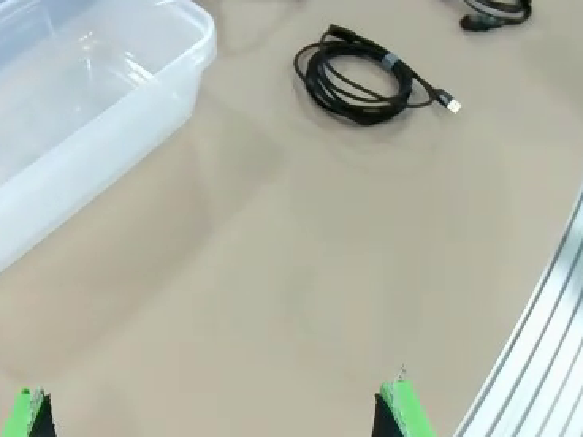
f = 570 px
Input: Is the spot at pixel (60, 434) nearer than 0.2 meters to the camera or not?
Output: no
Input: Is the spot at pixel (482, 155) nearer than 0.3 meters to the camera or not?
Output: no
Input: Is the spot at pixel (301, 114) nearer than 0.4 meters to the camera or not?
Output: no
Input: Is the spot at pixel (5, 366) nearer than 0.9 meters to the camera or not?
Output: yes
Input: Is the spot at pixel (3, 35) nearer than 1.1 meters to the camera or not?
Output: yes
